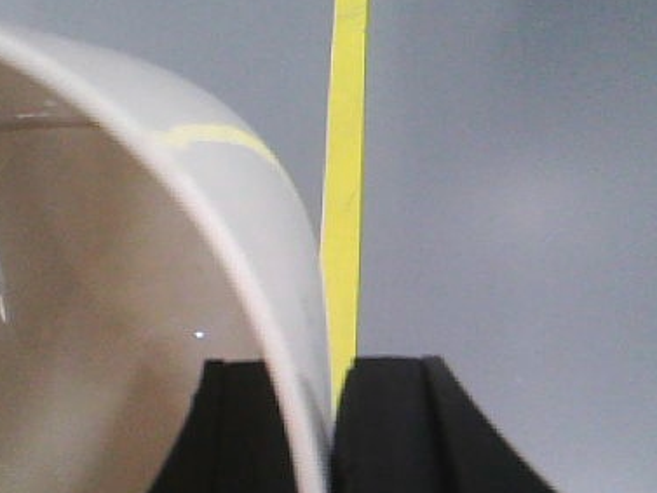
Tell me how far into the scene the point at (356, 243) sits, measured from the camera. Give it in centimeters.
121.9 cm

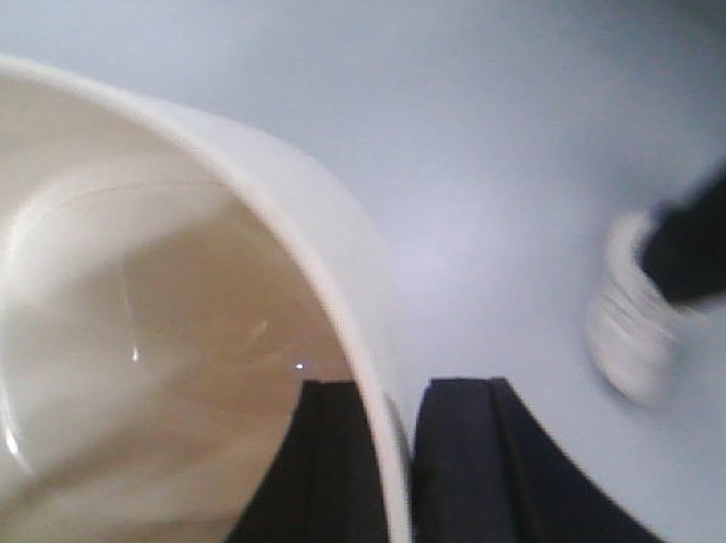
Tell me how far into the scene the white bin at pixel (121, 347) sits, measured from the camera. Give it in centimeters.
22.0 cm

